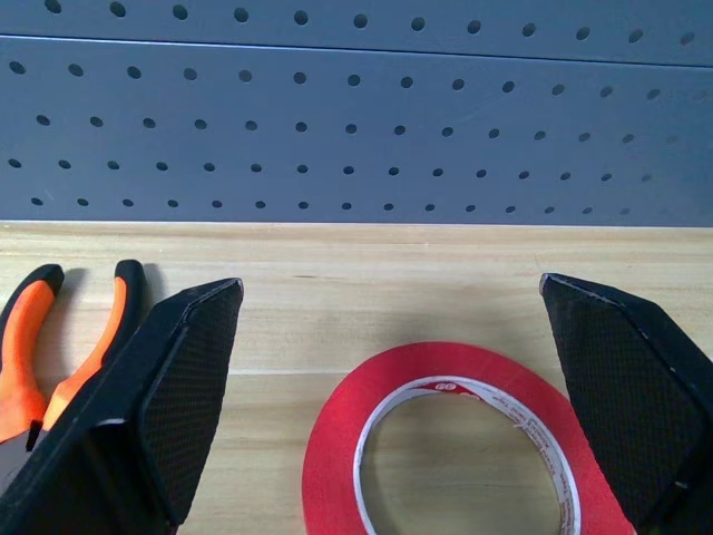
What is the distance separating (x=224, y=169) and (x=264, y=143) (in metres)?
0.027

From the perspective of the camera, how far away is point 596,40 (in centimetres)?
19.2

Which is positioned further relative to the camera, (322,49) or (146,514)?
(322,49)

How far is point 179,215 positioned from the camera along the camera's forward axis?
0.244m

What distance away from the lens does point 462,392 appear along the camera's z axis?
0.598 feet

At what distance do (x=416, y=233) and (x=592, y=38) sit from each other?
0.123 metres

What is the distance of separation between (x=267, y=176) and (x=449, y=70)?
0.336 feet

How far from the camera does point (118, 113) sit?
199 mm

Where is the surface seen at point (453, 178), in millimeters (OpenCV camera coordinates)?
(57, -49, 241)

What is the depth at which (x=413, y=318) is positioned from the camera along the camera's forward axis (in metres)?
0.209

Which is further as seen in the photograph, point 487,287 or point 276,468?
point 487,287

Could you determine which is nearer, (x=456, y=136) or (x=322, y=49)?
(x=322, y=49)

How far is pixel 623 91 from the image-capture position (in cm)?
21.2

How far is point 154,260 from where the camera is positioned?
22.5cm

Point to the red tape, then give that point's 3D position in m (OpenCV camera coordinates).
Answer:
(335, 447), at (-0.005, 0.065, 0.159)

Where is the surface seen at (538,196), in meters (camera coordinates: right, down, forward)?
(0.109, -0.041, 0.254)

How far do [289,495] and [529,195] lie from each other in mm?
202

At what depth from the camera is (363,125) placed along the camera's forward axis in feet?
0.703
